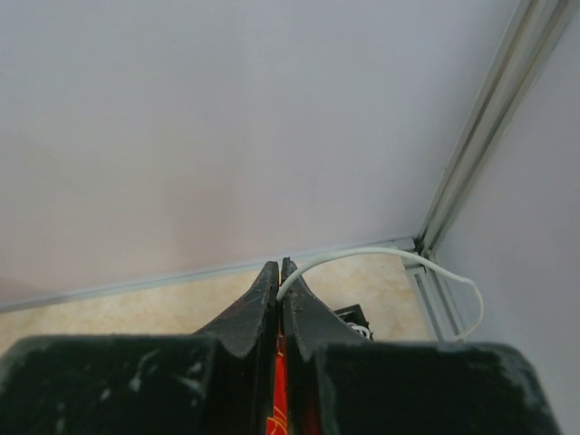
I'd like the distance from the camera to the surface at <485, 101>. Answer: about 0.383 meters
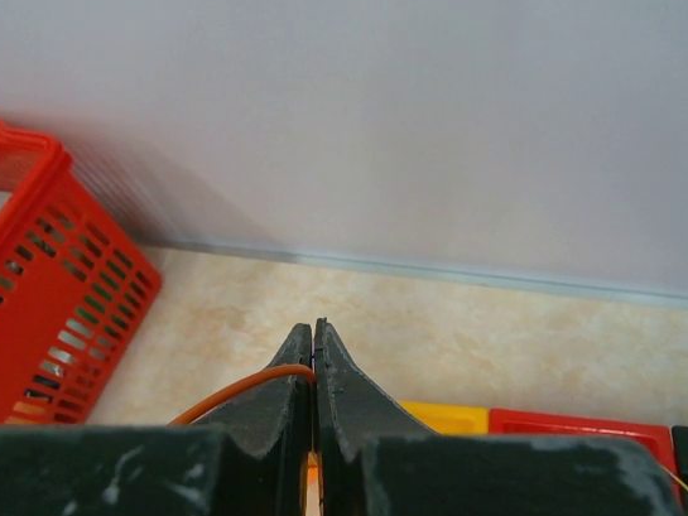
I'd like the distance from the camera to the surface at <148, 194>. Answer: about 0.589 meters
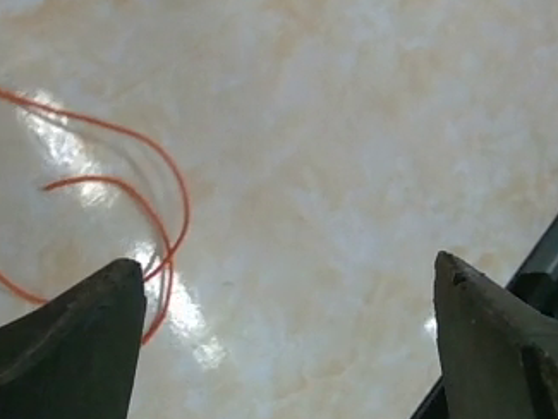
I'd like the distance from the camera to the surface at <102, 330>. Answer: about 0.117 meters
